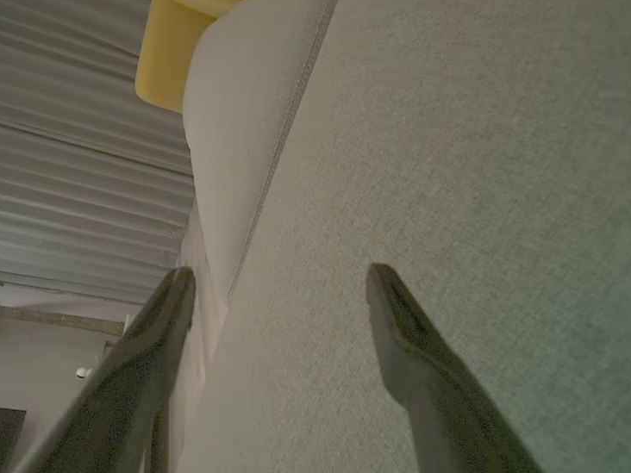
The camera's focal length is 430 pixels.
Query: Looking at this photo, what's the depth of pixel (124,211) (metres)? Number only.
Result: 3.69
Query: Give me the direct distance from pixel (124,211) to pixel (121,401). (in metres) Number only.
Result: 4.00
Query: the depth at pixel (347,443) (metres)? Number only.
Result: 0.19
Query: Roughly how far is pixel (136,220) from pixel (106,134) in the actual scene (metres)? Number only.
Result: 0.79
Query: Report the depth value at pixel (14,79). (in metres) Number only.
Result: 3.07
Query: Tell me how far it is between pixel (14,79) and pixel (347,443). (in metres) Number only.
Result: 3.93
